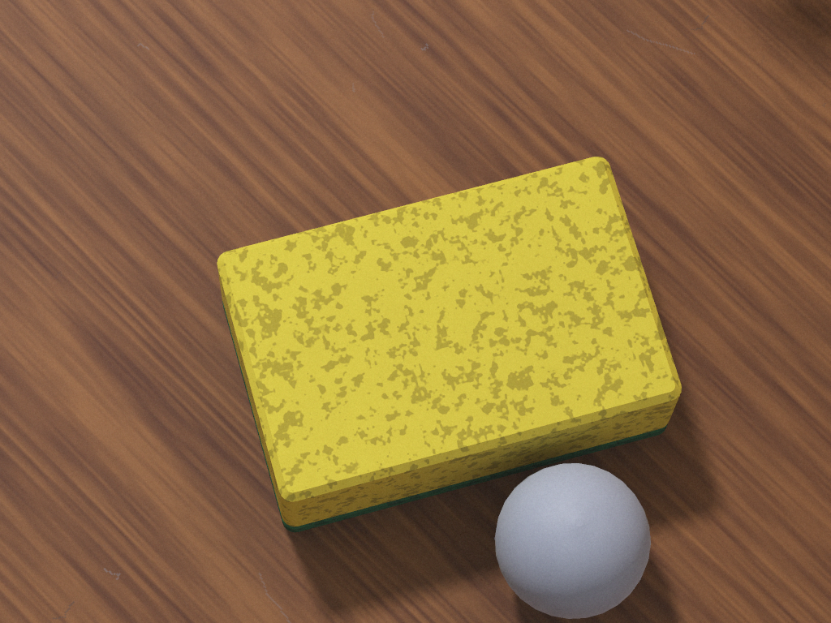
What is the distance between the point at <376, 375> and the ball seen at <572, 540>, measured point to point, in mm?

70 millimeters

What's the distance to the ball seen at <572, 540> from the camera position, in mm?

724 millimeters

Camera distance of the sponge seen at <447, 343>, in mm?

744 millimeters

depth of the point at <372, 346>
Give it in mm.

743 millimeters

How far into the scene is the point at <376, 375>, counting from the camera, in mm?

740 millimeters

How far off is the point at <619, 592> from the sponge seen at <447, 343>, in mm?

83 millimeters

